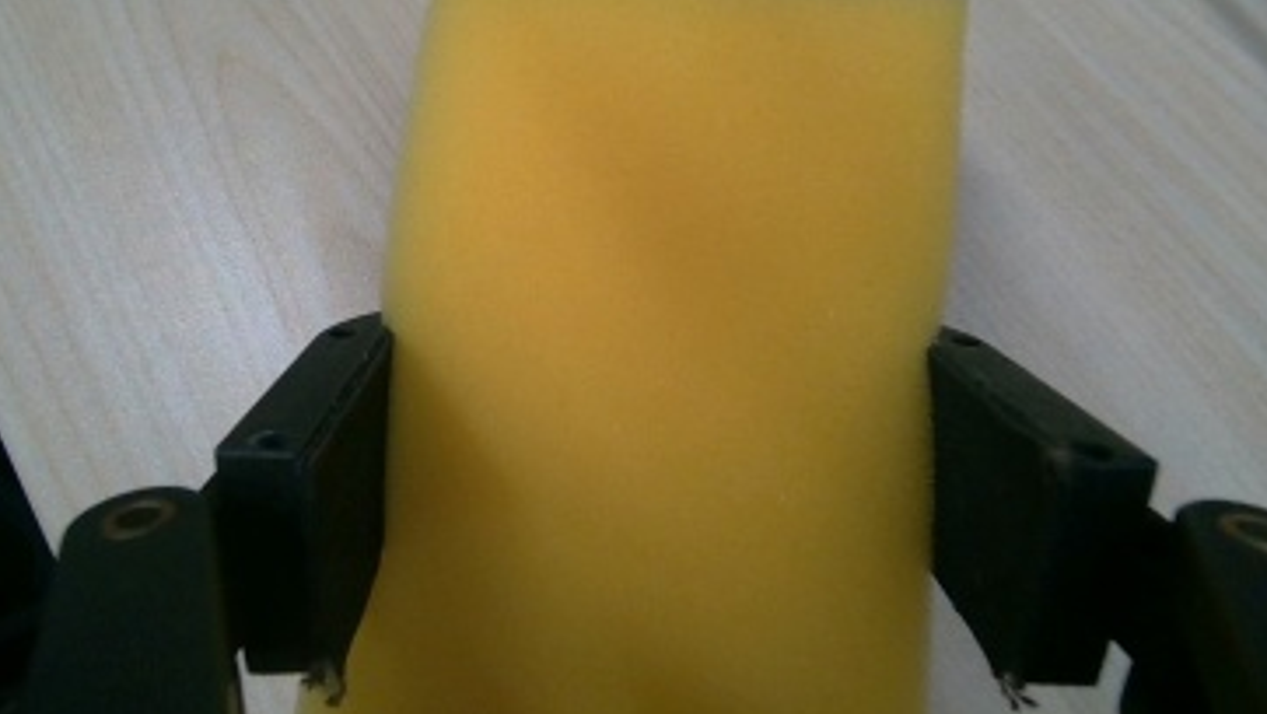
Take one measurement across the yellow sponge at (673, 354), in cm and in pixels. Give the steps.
Physical size ≈ 5.7 cm
Endpoints: (395, 337), (923, 370)
Size in the image = √((923 - 395)² + (370 - 337)²) = 529 px
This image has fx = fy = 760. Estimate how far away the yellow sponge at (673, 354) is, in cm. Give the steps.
Depth = focal length × physical size / size in the image = 760 × 5.7 / 529 = 8.2 cm
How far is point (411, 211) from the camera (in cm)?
8.5
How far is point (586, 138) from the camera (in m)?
0.083
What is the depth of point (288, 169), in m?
0.144
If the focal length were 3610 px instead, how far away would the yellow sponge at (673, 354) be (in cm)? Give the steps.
Depth = focal length × physical size / size in the image = 3610 × 5.7 / 529 = 38.9 cm
